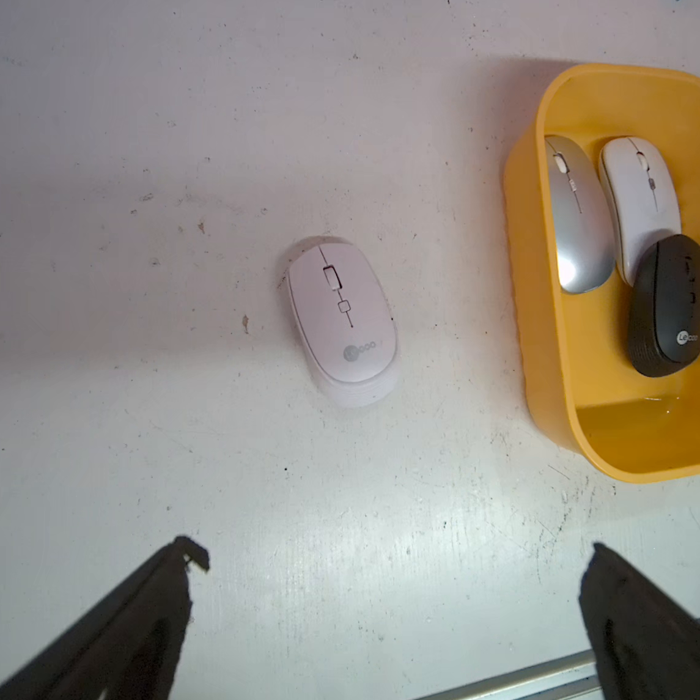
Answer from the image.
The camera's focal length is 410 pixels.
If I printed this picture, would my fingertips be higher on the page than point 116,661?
Yes

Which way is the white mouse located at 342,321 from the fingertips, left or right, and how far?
Left 24 millimeters

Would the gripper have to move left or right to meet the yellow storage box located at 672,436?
Right

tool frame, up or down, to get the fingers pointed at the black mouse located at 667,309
Down

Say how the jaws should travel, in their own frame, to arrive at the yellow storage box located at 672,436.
Right 208 millimeters; down 103 millimeters; forward 172 millimeters

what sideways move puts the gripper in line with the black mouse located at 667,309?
Right 200 millimeters

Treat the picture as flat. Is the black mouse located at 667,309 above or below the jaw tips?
Above

